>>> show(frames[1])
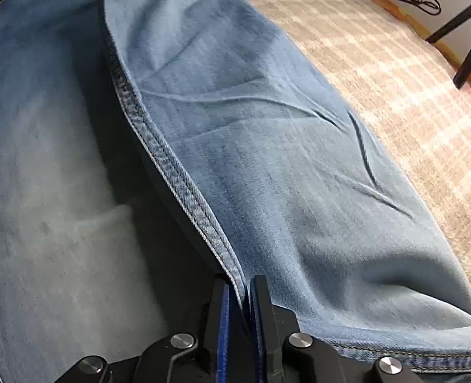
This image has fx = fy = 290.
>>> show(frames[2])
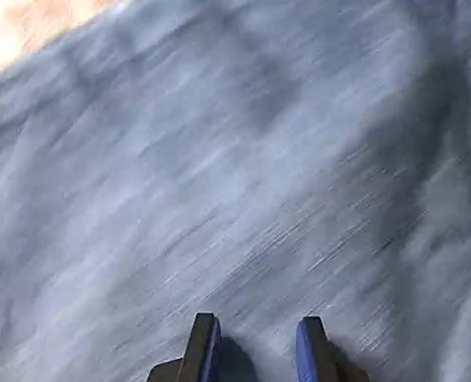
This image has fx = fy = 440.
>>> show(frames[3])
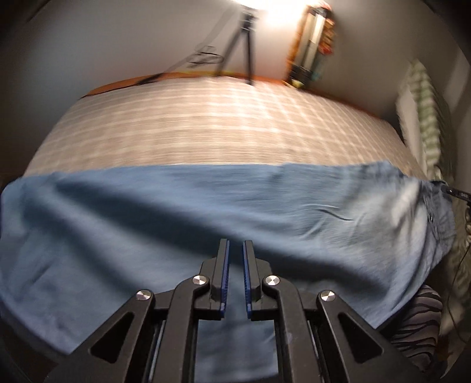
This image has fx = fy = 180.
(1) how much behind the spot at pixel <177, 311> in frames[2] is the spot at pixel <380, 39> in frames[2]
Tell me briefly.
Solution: Close to 0.058 metres.
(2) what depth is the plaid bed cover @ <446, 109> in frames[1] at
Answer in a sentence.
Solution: The plaid bed cover @ <446, 109> in frames[1] sits about 0.238 metres away.
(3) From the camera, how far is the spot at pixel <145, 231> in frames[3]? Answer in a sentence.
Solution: That's 0.142 metres.
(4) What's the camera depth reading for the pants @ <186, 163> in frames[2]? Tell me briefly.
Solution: 0.148 metres.
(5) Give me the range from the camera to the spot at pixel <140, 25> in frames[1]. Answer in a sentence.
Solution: It's roughly 0.205 metres from the lens.
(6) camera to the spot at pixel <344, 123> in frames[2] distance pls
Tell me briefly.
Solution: Roughly 0.158 metres from the viewpoint.
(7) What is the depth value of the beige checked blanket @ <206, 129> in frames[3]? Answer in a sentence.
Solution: That's 0.271 metres.
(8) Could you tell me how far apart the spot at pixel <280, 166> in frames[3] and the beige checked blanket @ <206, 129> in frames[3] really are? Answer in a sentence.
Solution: They're about 0.133 metres apart.
